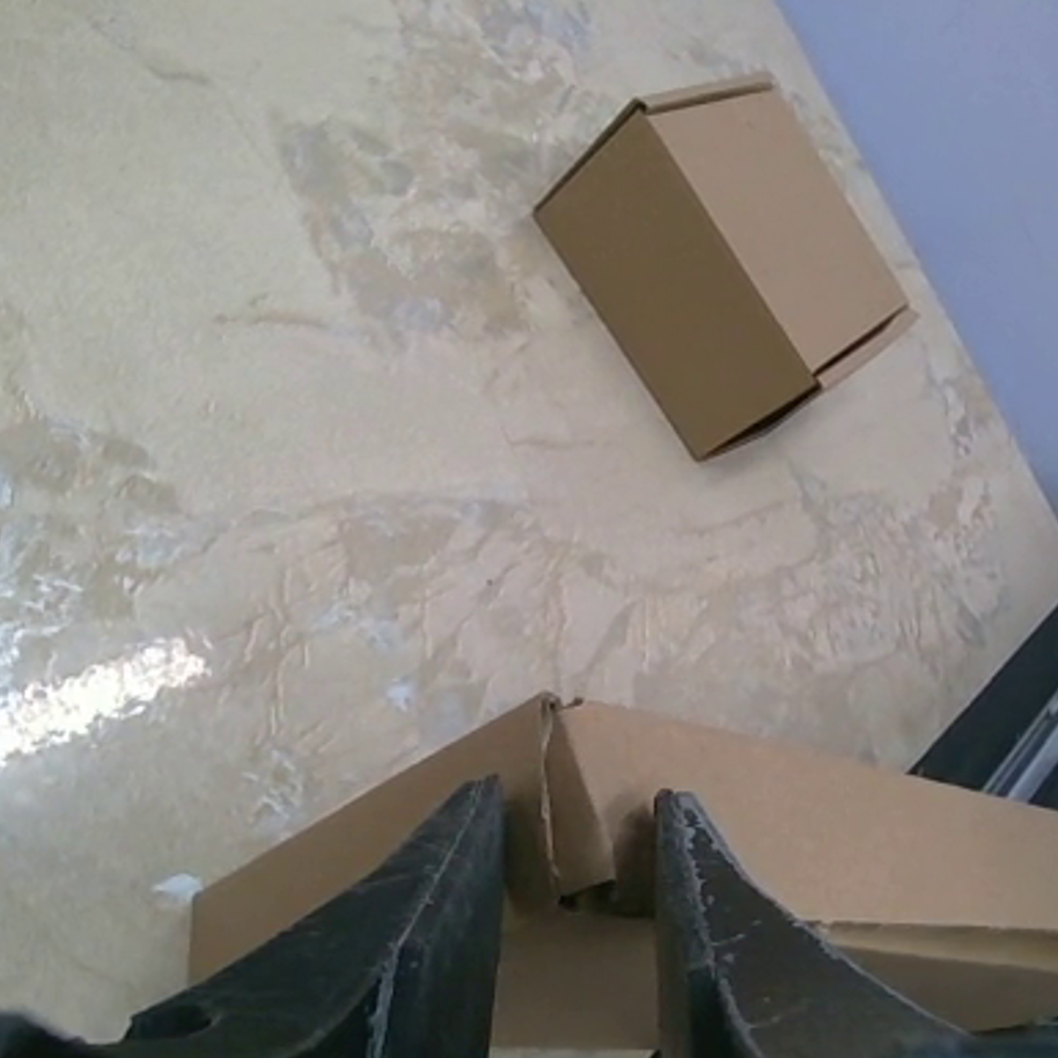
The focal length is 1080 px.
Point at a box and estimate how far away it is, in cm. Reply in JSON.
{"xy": [1007, 913], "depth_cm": 19.2}
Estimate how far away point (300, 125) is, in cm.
33.2
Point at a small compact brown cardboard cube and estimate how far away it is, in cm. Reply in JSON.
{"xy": [707, 232], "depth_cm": 35.9}
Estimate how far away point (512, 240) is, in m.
0.379
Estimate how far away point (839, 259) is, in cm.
40.8
